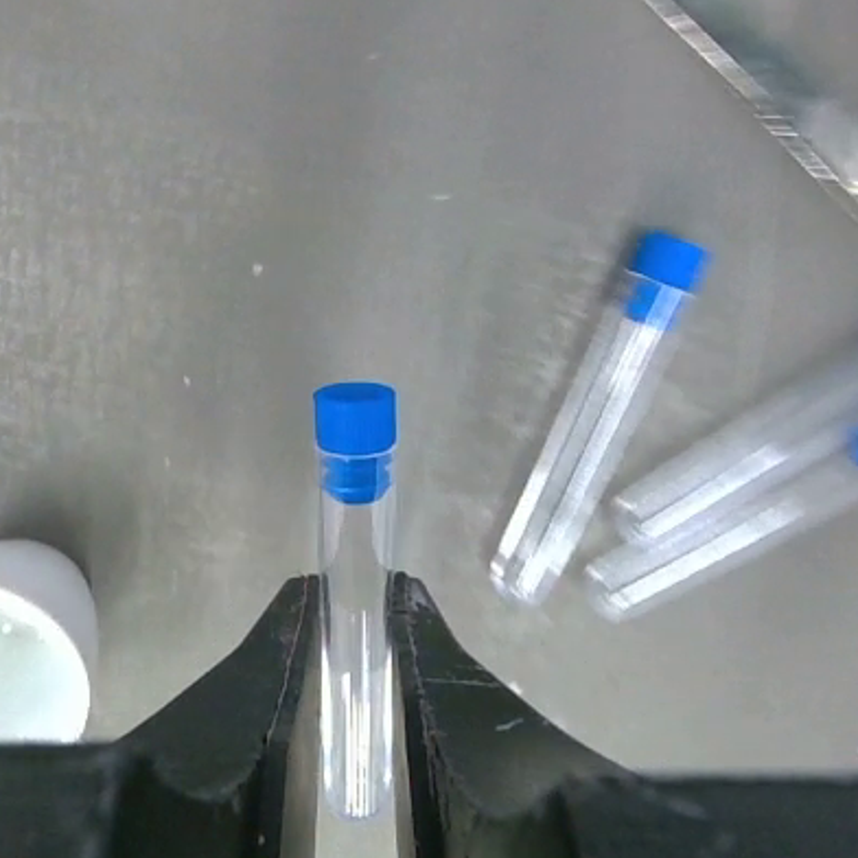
Does the blue-capped tube at pixel (594, 423) need moving right or left to be centred horizontally in the frame?
Left.
Is the blue-capped tube at pixel (594, 423) wider than what fits between fingers that open to 31 mm? Return a boolean.
False
